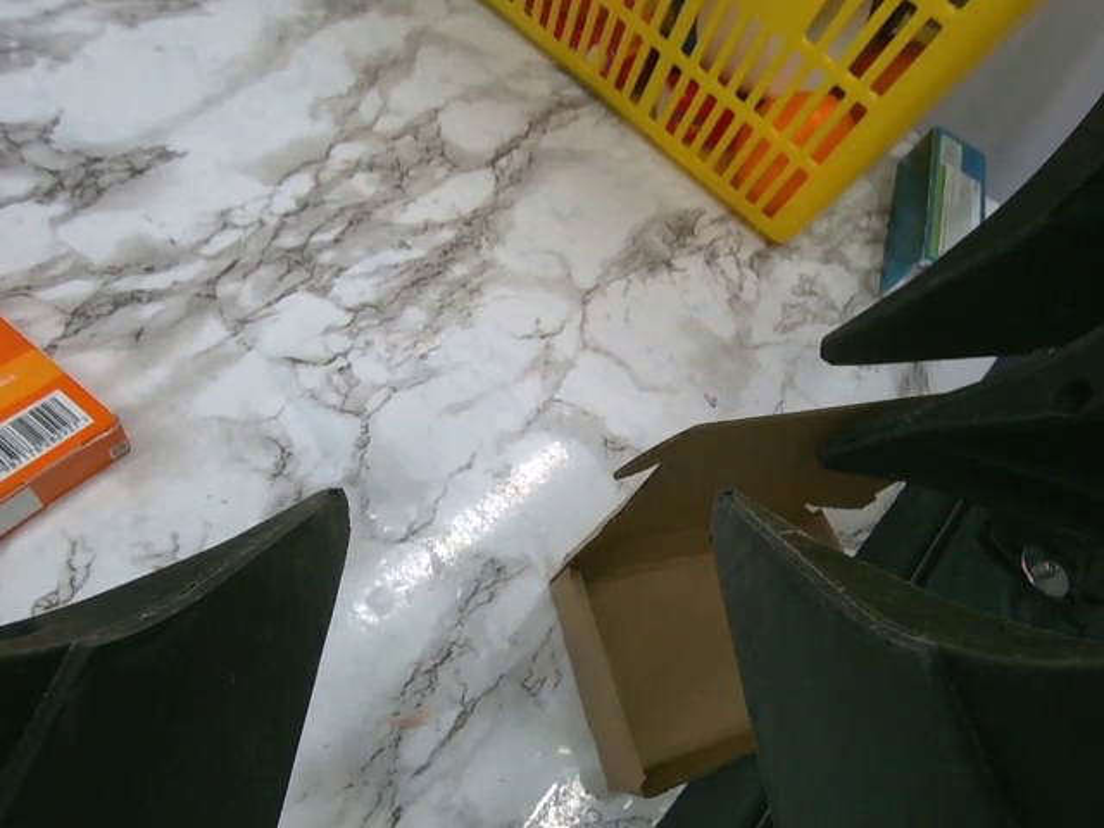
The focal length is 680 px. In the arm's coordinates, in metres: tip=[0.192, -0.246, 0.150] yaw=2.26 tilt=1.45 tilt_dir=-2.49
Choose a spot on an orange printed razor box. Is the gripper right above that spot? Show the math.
Orange printed razor box: pixel (59, 435)
Spot straight below the gripper: (434, 653)
Offset right in the image ≈ -0.141 m
Offset up in the image ≈ 0.057 m
Image right, in the arm's axes = (cos(yaw), sin(yaw)) = (cos(2.26), sin(2.26)) = (-0.636, 0.772)
Image up, in the arm's axes = (-sin(yaw), cos(yaw)) = (-0.772, -0.636)
Move = offset right × image right + offset up × image up = -0.141 × (-0.636, 0.772) + 0.057 × (-0.772, -0.636) = (0.046, -0.145) m
New position = tip + move = (0.192, -0.246) + (0.046, -0.145) = (0.238, -0.391) m
Length of the move = √(0.046² + (-0.145)²) = 0.152 m
Lined up (within 0.02 m)? 0.152 ≥ 0.02, so no
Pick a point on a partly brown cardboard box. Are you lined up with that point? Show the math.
Partly brown cardboard box: pixel (639, 590)
Spot straight below the gripper: (434, 653)
Offset right in the image ≈ 0.086 m
Offset up in the image ≈ 0.032 m
Image right, in the arm's axes = (cos(yaw), sin(yaw)) = (cos(2.26), sin(2.26)) = (-0.636, 0.772)
Image up, in the arm's axes = (-sin(yaw), cos(yaw)) = (-0.772, -0.636)
Move = offset right × image right + offset up × image up = 0.086 × (-0.636, 0.772) + 0.032 × (-0.772, -0.636) = (-0.079, 0.046) m
New position = tip + move = (0.192, -0.246) + (-0.079, 0.046) = (0.113, -0.200) m
Length of the move = √((-0.079)² + 0.046²) = 0.091 m
Lined up (within 0.02 m)? 0.091 ≥ 0.02, so no
